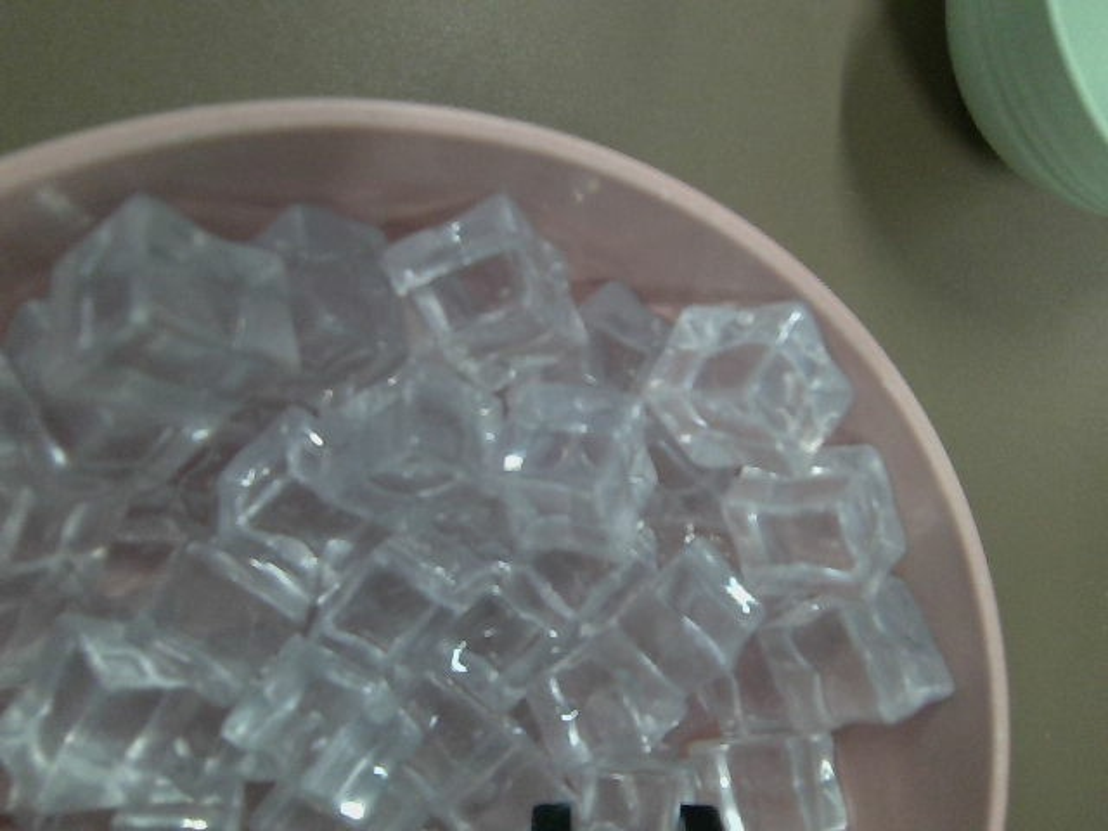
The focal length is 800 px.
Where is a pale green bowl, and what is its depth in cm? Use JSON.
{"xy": [1029, 56], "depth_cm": 19.7}
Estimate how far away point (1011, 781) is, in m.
0.274
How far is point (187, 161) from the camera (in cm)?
9.2
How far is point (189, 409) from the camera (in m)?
0.114
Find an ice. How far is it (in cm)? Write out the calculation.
Position in the image: (748, 388)
Edge pixels: (644, 387), (850, 387)
Apparent size = 850 - 644 = 206 px
Actual size ~ 3.3 cm
Depth = focal length * actual size / apparent size = 800 * 3.3 / 206 = 12.8 cm
